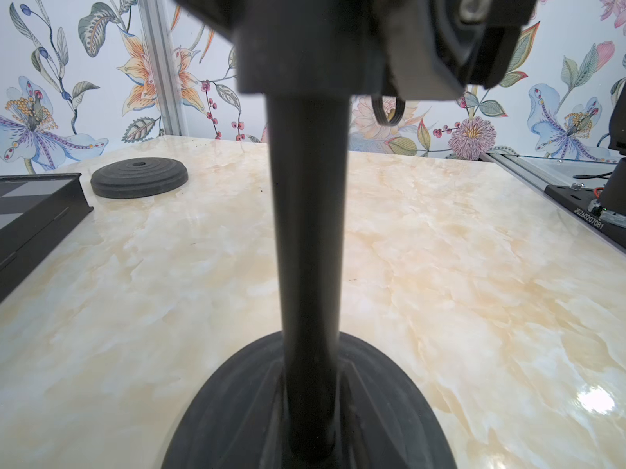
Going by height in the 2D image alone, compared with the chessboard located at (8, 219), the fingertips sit lower.
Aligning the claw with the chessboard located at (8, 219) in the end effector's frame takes 22.1 cm left and 0.8 cm up.
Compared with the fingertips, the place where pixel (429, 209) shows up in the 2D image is higher.
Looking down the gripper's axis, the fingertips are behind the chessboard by 11.1 cm.
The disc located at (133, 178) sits 32.3 cm from the camera.
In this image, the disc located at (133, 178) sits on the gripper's left.
